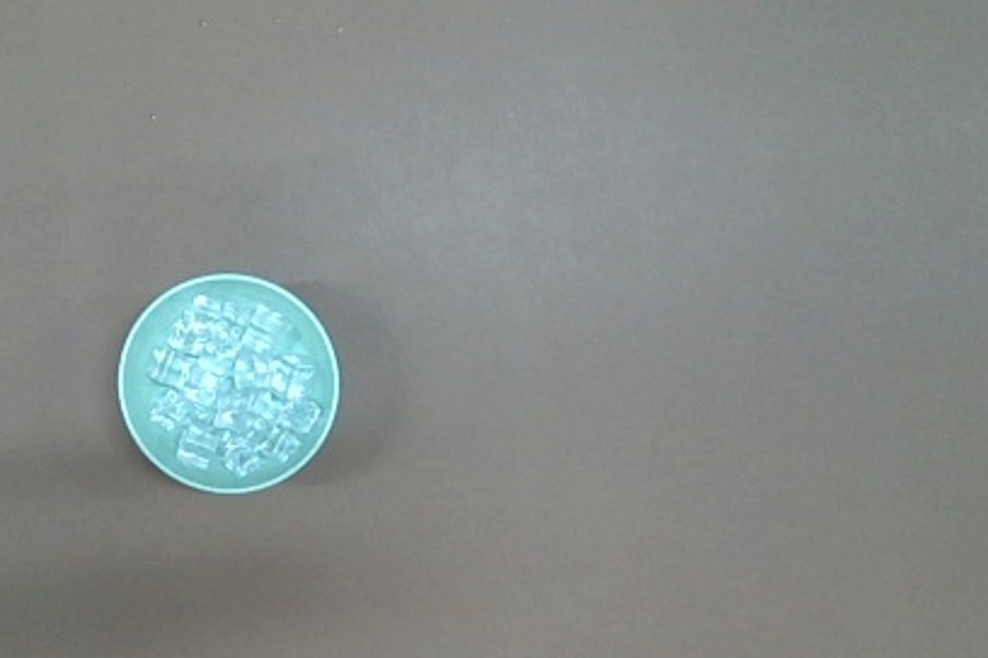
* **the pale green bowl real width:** 136 mm
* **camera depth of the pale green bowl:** 601 mm
